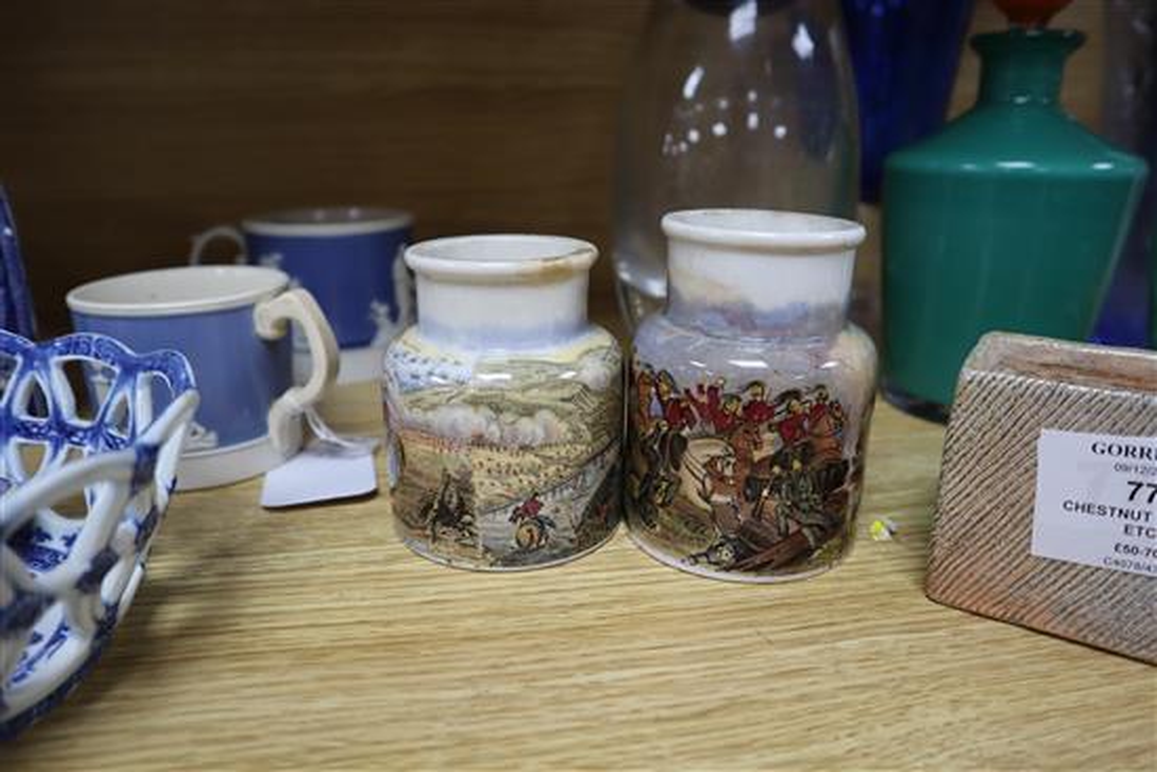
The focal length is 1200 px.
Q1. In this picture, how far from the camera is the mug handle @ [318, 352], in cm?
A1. Close to 38.3 cm.

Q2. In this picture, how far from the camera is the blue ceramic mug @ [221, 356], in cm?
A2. Close to 37.9 cm.

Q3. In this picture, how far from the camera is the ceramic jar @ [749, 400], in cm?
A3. Close to 32.2 cm.

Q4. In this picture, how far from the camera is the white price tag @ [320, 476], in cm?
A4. Close to 39.4 cm.

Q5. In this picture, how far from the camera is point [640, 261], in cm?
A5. Close to 48.0 cm.

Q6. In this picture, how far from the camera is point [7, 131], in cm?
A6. Close to 48.8 cm.

